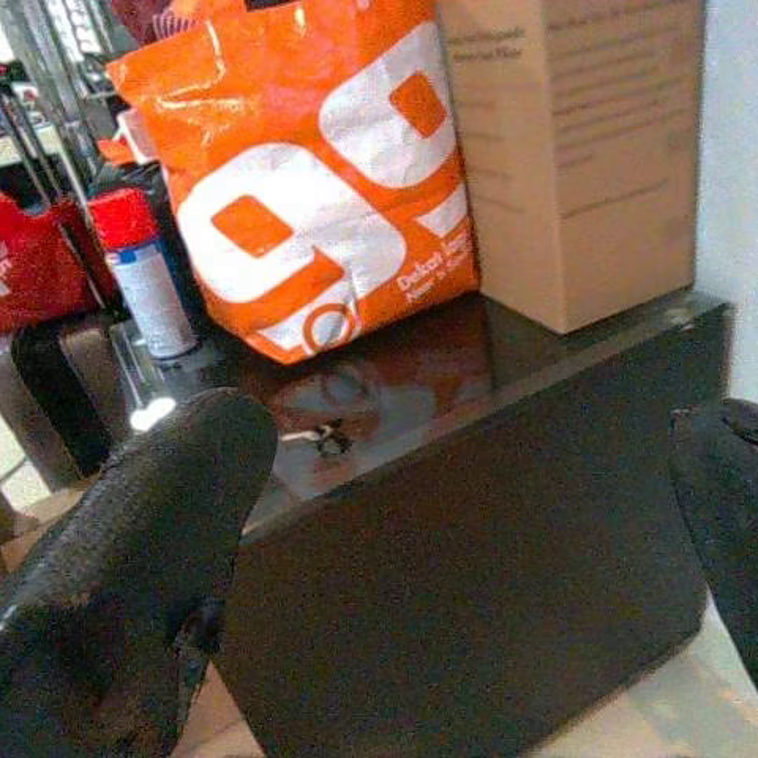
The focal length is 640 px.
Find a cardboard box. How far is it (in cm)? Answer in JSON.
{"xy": [580, 141], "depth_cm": 51.5}
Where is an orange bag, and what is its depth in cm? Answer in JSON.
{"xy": [315, 190], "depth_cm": 55.9}
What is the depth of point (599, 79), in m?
0.503
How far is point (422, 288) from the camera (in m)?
0.631
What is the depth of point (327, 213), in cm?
56.8
